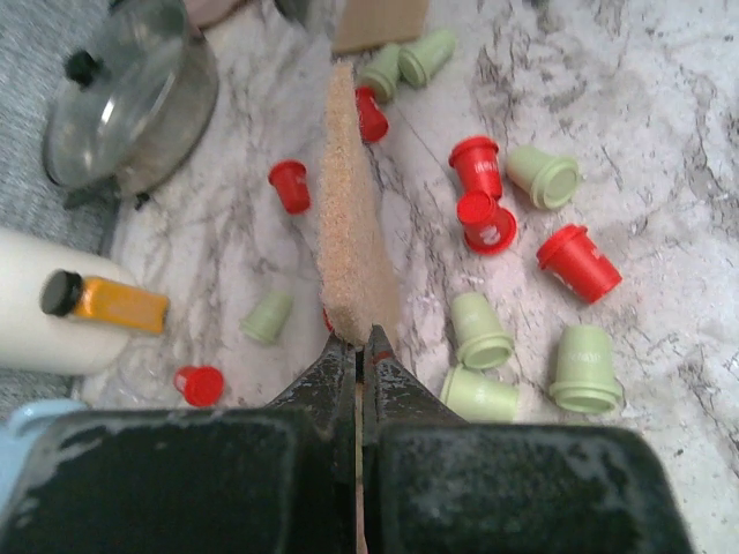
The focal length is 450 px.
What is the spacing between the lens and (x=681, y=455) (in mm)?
235

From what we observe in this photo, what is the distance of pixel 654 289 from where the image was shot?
264mm

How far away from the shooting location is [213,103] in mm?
538

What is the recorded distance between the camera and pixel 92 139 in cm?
60.6

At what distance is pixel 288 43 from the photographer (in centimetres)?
51.8

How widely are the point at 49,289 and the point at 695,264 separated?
503 millimetres

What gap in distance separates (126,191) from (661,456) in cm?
56.5

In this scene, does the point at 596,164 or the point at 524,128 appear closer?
the point at 596,164

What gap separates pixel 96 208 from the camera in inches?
25.01

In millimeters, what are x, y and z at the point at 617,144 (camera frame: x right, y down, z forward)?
(166, -90, 300)

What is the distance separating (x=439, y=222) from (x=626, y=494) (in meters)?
0.326

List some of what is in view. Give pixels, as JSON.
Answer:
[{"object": "thin tan flat board", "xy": [352, 231]}]

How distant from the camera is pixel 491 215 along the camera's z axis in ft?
0.933

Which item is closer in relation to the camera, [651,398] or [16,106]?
[651,398]

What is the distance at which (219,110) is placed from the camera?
1.788 ft

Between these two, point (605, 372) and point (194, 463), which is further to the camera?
point (605, 372)

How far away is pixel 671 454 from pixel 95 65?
63.5 cm

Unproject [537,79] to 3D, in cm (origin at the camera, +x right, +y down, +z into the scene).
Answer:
(12.9, -15.3, 34.4)
